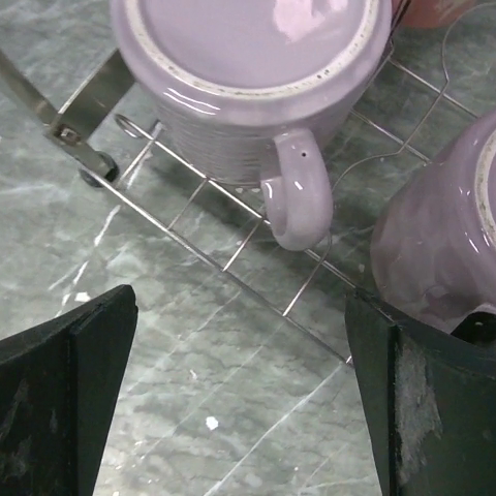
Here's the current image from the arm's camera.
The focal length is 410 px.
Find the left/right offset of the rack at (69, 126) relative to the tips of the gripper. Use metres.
left: 0.092
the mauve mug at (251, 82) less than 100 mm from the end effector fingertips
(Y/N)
Y.
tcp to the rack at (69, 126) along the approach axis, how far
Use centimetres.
9.5
